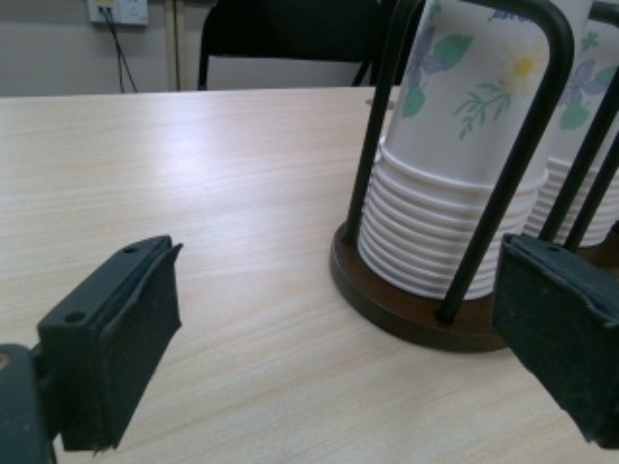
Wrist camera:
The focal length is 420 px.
**When you look at this photo, can you tell me which of the two, the stacked paper cups at column 467, row 107 or point column 422, row 281, is positioned farther away from the camera that took it?**
point column 422, row 281

**If I'm looking through this camera, how far away is point column 4, row 124? Measure in inches.**
roughly 13.2 inches

**need distance the stacked paper cups at column 467, row 107 to point column 536, row 49
Measure in inches.**
roughly 1.1 inches

**What's the spatial distance between point column 33, row 144 and point column 4, row 124? Measure in inches.**
roughly 2.1 inches

**distance from camera to point column 33, row 144? Measure in inches.**
roughly 12.3 inches

**does the camera sit more than 4.9 inches from point column 55, row 225
(Y/N)**
Y

